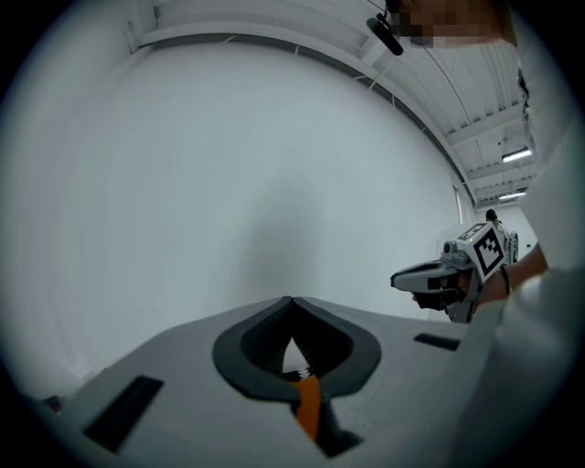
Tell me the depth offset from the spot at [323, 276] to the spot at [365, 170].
The camera's distance to the spot at [365, 170] is greater than its distance to the spot at [323, 276] by 13.9 cm.
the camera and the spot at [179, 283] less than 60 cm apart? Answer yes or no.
yes
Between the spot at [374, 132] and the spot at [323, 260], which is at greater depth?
Of the pair the spot at [374, 132] and the spot at [323, 260], the one farther out is the spot at [374, 132].
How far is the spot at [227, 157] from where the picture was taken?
Measured from the camera, the spot at [227, 157] is 46.8 cm away.
